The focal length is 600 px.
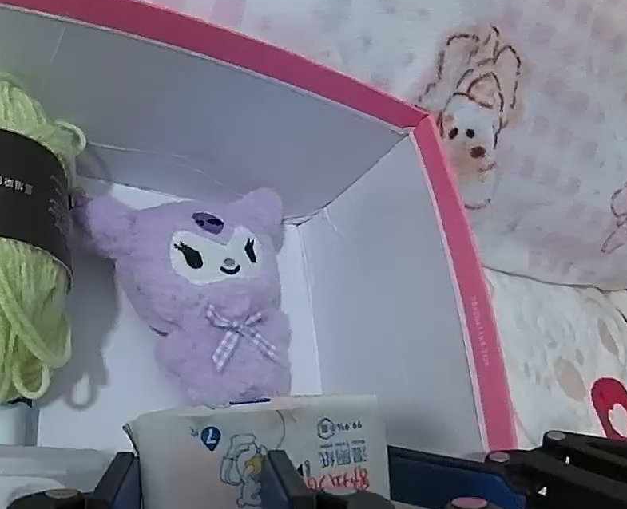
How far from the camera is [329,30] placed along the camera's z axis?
10.60 inches

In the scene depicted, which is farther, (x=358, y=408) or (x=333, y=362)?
(x=333, y=362)

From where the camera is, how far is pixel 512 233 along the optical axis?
42.2cm

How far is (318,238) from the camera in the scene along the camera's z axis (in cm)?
32.6

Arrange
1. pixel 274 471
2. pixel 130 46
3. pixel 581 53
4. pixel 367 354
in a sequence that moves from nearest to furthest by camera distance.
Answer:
pixel 274 471 → pixel 130 46 → pixel 367 354 → pixel 581 53

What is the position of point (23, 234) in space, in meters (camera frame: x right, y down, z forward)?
(-0.089, -0.008, 0.170)

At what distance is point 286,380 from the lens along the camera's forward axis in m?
0.259

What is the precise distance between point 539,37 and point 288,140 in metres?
0.194

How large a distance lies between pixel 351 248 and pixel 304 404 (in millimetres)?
138

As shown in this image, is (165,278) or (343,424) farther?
(165,278)

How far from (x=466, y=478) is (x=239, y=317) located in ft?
0.379

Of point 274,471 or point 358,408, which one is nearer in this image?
point 274,471

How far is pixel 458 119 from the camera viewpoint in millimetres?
334

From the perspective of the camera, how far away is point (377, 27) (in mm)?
289

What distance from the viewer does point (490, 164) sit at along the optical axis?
0.363 metres

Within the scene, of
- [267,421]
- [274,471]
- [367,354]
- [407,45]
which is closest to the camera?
[274,471]

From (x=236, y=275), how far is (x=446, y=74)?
0.534ft

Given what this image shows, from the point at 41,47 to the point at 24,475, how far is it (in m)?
0.155

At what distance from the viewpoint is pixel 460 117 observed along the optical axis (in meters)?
0.334

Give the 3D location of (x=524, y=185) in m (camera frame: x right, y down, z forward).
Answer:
(0.147, -0.050, 0.394)

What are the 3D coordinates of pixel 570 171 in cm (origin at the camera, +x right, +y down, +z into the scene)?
(18.9, -6.4, 40.4)

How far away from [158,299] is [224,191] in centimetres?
8.4

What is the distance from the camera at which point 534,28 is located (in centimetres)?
34.0
